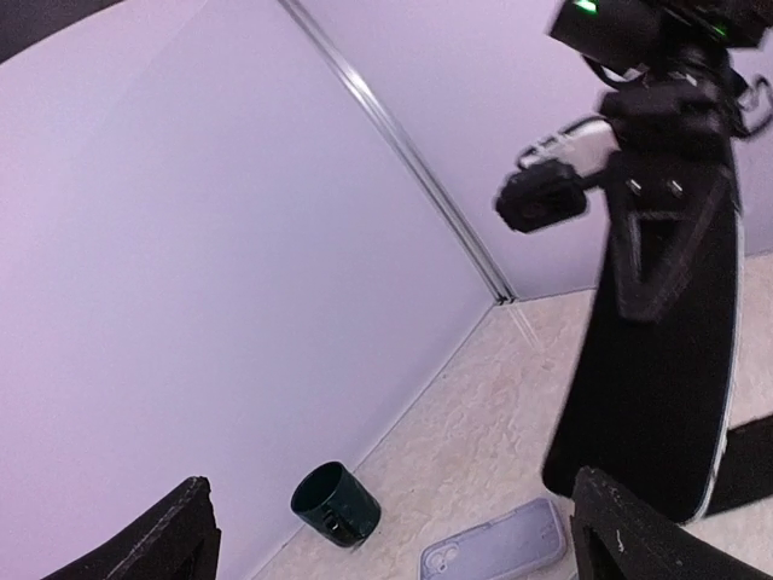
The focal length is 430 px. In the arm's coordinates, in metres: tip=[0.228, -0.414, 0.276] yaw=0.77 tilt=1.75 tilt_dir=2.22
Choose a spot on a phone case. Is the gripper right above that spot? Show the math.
Phone case: at (524, 540)
Spot straight below the gripper: below the picture
Offset right in the picture ≈ -0.032 m
Offset up in the picture ≈ 0.193 m
Picture right, in the arm's axes = (cos(yaw), sin(yaw)) = (cos(0.77), sin(0.77)) = (0.718, 0.696)
Picture up, in the arm's axes = (-sin(yaw), cos(yaw)) = (-0.696, 0.718)
Move = offset right × picture right + offset up × picture up = -0.032 × (0.718, 0.696) + 0.193 × (-0.696, 0.718) = (-0.157, 0.116) m
New position = tip + move = (0.228, -0.414) + (-0.157, 0.116) = (0.071, -0.298) m
Length of the move = √((-0.157)² + 0.116²) = 0.195 m
Lined up (within 0.02 m)? 0.195 ≥ 0.02, so no
